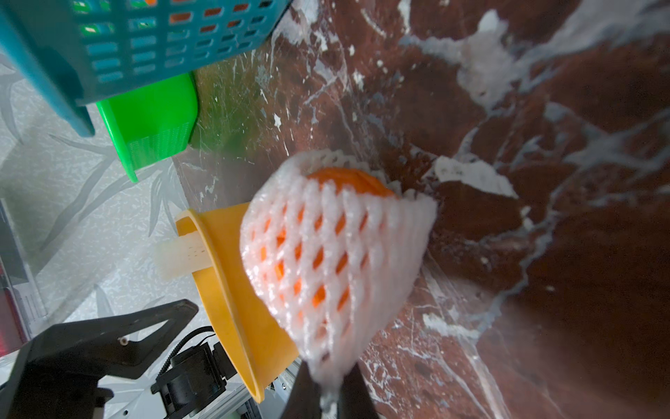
<question>Would cropping away the left half of this picture keep the part of the blue basket seen at (89, 50) in view?</question>
<answer>No.</answer>
<question>If the robot turned its wrist camera as little as possible so that the blue basket seen at (89, 50) ended up dead centre, would it turn right or left?</question>
<answer>Left.</answer>
<question>Splitting the image down the middle, would the left piece hold more or less of the perforated green basket seen at (150, 117) than the right piece?</question>
<answer>More.</answer>
